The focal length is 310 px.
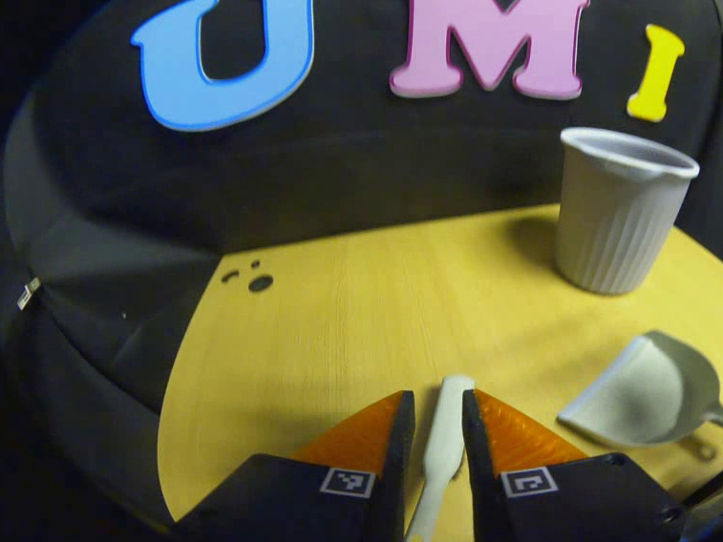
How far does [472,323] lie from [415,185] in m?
0.24

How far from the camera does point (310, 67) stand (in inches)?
11.28

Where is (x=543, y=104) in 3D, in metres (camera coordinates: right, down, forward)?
(0.242, -0.270, 0.311)

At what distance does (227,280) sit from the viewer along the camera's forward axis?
1.441 feet

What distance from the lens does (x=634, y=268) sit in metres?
0.24

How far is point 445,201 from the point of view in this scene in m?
0.44

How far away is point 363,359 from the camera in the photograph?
294 mm

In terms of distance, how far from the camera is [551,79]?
0.28 meters

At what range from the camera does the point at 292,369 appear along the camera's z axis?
0.30 m

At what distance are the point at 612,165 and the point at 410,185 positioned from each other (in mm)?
278

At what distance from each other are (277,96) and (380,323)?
32.9 cm

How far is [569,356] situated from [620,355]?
2.21 inches

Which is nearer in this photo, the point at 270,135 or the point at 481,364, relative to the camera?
the point at 481,364

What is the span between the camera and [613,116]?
31.1 cm

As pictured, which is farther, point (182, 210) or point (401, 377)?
point (182, 210)

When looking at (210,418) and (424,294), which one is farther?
(424,294)

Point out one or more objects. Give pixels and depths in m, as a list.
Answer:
- broom (439,452): 0.157 m

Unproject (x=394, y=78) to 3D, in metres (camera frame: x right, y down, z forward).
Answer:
(0.026, -0.263, 0.300)
